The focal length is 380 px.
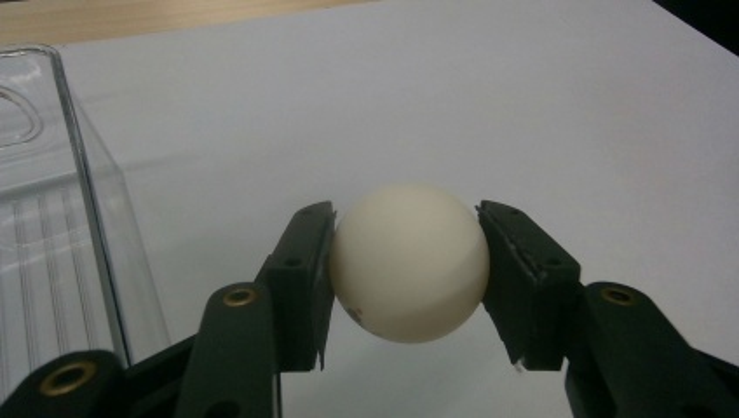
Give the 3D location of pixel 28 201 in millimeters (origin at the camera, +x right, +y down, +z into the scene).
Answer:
(-172, -4, 189)

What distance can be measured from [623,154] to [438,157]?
153mm

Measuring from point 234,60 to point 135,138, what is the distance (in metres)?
0.09

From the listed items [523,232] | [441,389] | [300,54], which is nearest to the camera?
[523,232]

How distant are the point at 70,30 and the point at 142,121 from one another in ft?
0.45

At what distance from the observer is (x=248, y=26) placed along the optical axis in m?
0.29

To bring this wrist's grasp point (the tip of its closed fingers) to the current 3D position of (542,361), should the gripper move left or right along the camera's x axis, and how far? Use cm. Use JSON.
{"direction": "right", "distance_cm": 2.0}

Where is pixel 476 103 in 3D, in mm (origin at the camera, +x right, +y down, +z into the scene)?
(84, -81, 291)

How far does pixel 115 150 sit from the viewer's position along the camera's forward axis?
21.3cm

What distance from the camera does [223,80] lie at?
0.26m

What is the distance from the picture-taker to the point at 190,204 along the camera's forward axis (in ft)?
0.67

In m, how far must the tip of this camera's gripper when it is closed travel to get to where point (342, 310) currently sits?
0.09

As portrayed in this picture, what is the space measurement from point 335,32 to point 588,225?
0.24m

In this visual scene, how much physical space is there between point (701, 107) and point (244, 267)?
41.6cm

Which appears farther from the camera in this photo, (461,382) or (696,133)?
(696,133)

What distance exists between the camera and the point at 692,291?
0.23 meters

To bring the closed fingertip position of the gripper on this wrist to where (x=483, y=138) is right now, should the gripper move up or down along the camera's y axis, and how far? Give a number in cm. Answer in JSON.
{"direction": "up", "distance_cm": 5.7}

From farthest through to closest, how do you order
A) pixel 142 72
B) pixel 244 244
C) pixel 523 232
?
pixel 142 72
pixel 244 244
pixel 523 232

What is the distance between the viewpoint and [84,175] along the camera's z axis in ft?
0.41

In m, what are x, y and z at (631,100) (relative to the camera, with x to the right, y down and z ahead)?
(0.234, -0.096, 0.331)

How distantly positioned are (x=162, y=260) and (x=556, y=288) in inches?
7.10

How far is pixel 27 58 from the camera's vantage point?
0.497 ft

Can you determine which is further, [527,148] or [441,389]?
[527,148]

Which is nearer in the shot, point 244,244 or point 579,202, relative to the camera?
point 244,244

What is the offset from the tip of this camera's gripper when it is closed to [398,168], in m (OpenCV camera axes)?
(0.009, -0.032, 0.130)

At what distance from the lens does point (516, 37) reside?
357 mm

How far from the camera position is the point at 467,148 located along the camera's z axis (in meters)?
0.26
